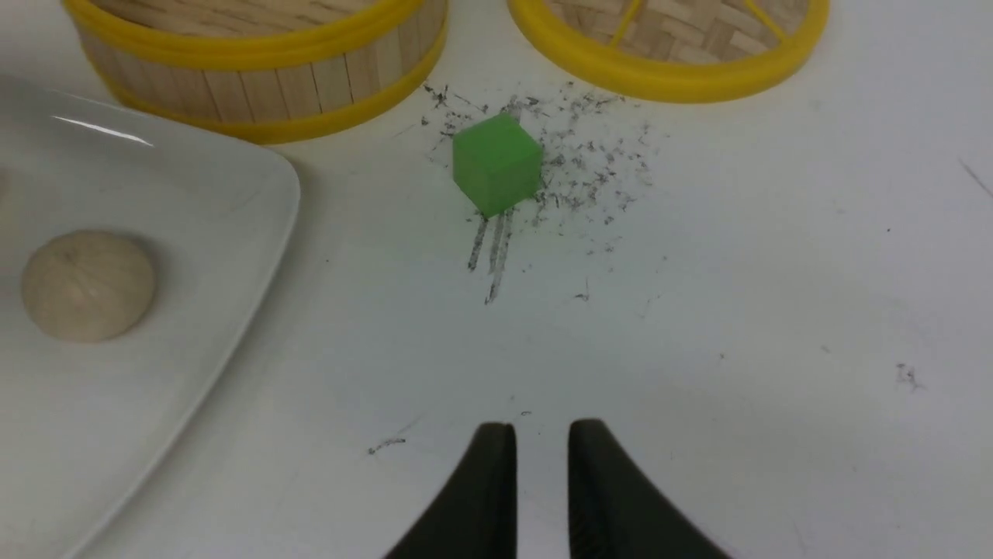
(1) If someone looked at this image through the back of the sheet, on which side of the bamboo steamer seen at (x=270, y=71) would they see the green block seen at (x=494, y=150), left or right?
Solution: left
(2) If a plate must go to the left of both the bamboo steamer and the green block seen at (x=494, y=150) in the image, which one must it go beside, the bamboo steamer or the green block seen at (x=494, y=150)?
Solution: the bamboo steamer
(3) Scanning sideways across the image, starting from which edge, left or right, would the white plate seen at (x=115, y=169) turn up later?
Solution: right
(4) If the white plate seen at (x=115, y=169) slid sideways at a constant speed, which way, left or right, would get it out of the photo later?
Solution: right
